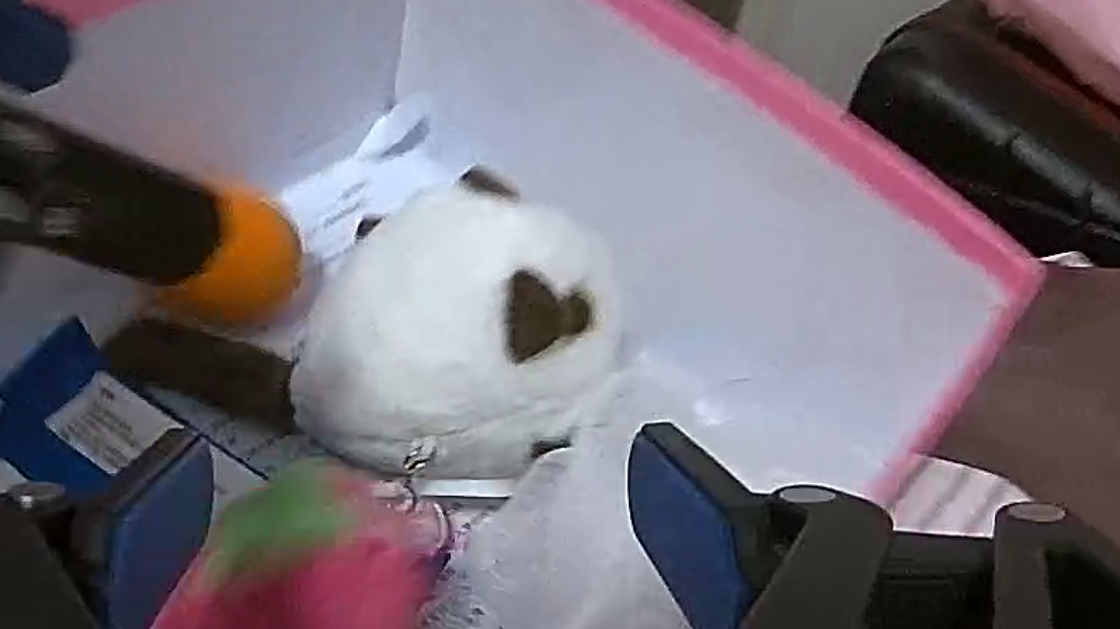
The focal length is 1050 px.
Hit the fuzzy pink strawberry plush at pixel (289, 625) from its left side, as seen in the image: would it move toward the picture's middle?
Answer:
Yes.
To set a cup down right next to the fuzzy pink strawberry plush at pixel (289, 625), which side of the image should it go on, left or right?
Answer:
Left.
